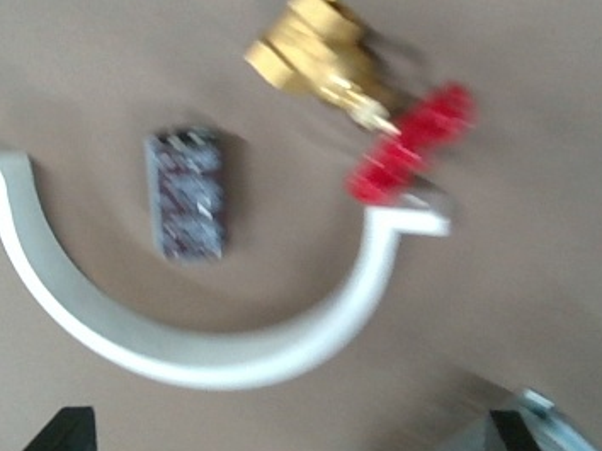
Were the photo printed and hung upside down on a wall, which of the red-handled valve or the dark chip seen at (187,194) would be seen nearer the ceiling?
the dark chip
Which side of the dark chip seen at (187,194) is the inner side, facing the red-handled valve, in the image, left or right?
right
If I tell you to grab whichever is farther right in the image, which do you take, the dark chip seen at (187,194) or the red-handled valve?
the red-handled valve
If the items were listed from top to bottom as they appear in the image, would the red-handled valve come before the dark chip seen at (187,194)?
yes
